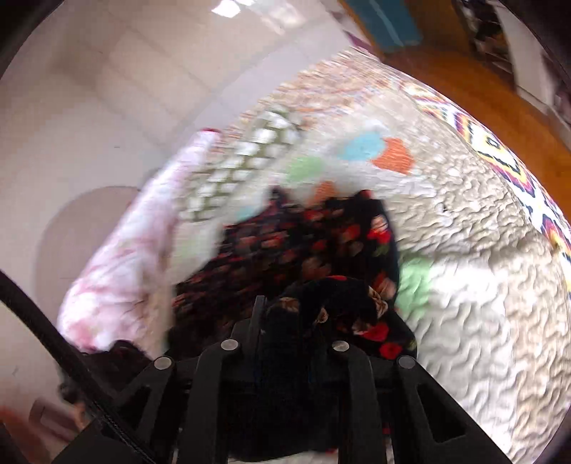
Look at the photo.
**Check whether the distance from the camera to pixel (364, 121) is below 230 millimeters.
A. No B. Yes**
A. No

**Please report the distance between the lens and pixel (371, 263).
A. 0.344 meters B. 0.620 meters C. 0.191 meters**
C. 0.191 meters

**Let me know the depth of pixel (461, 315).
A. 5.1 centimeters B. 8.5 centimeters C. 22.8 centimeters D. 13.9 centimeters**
D. 13.9 centimeters

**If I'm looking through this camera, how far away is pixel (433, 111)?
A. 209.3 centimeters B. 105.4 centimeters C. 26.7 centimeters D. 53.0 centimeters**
C. 26.7 centimeters

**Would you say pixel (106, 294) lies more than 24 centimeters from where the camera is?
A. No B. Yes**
B. Yes

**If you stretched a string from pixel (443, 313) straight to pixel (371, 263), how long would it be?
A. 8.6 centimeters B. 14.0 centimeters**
A. 8.6 centimeters

